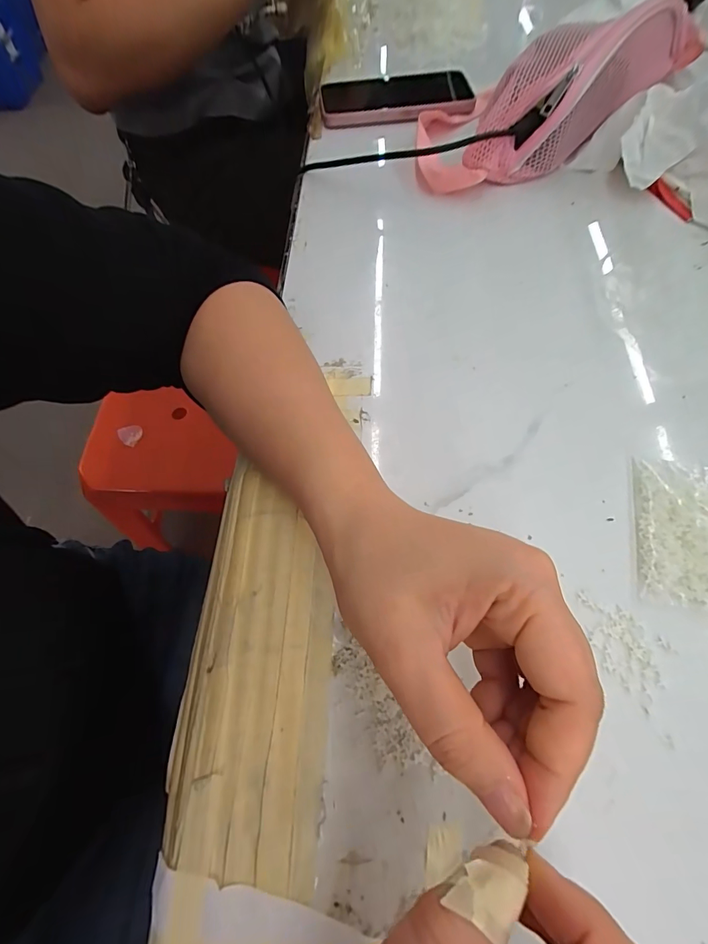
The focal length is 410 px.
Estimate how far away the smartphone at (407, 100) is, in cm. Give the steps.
Edges: (321, 107), (473, 91)
True size across the view ≈ 16.4 cm
Apparent size = √((473 − 321)² + (107 − 91)²) = 153 px
Depth = focal length × true size ÷ apparent size = 410 × 16.4 ÷ 153 = 43.9 cm
